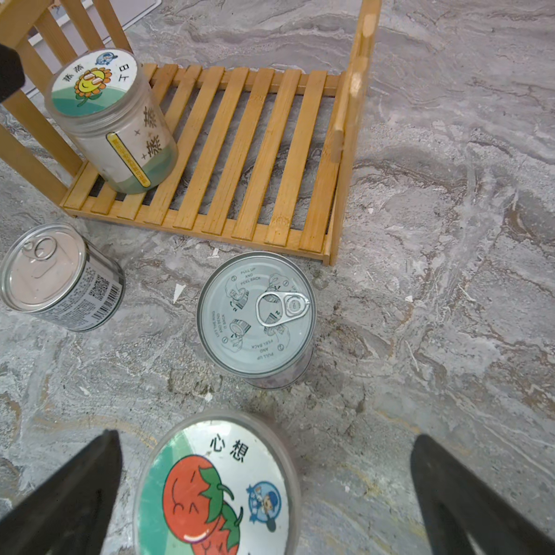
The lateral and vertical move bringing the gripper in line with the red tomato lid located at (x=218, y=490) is 2.4 cm to the left and 7.2 cm down.
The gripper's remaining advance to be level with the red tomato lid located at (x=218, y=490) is 3.1 cm.
